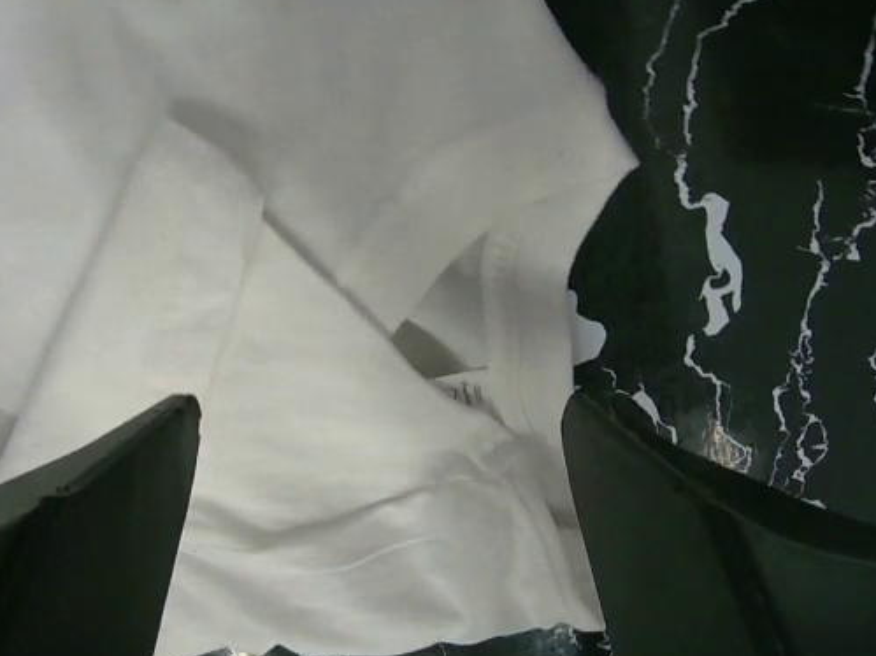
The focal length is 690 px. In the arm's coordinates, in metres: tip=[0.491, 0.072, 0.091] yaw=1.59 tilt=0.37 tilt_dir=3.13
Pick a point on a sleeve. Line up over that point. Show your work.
Sleeve: at (501, 193)
Where the gripper would land: (377, 268)
Offset right in the image ≈ 0.037 m
Offset up in the image ≈ 0.024 m
Image right, in the arm's axes = (cos(yaw), sin(yaw)) = (cos(1.59), sin(1.59)) = (-0.019, 1.000)
Image up, in the arm's axes = (-sin(yaw), cos(yaw)) = (-1.000, -0.019)
Move = offset right · image right + offset up · image up = 0.037 · (-0.019, 1.000) + 0.024 · (-1.000, -0.019) = (-0.025, 0.037) m
Target = tip + move = (0.491, 0.072) + (-0.025, 0.037) = (0.466, 0.109) m
Length of the move = √((-0.025)² + 0.037²) = 0.045 m
Lined up already (within 0.02 m)? 0.045 ≥ 0.02, so no
